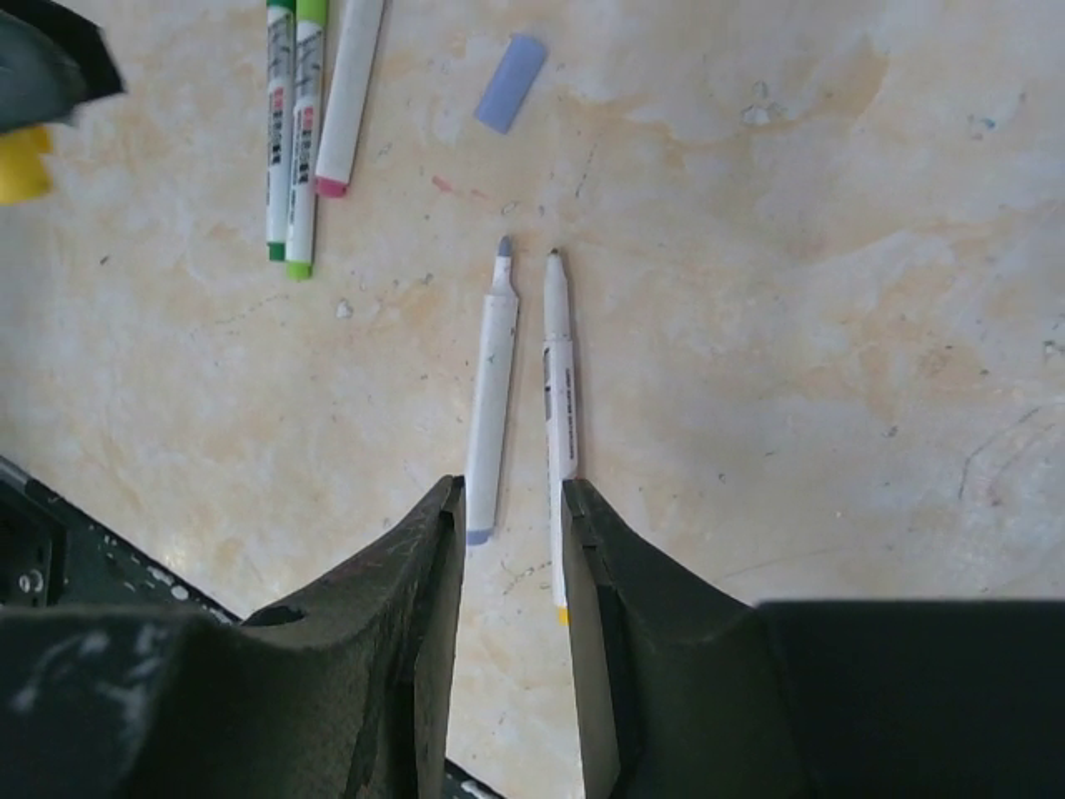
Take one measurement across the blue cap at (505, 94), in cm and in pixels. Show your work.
Physical size ≈ 3.1 cm
Edges: (489, 127), (533, 39)
Size in the image = √((533 - 489)² + (127 - 39)²) = 98 px
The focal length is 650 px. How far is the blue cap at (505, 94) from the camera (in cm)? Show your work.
Depth = focal length · physical size / size in the image = 650 · 3.1 / 98 = 20.6 cm
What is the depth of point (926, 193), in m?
0.176
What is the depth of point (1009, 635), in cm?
3.4
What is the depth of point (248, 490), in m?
0.307
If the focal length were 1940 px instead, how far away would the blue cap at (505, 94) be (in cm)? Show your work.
Depth = focal length · physical size / size in the image = 1940 · 3.1 / 98 = 61.4 cm
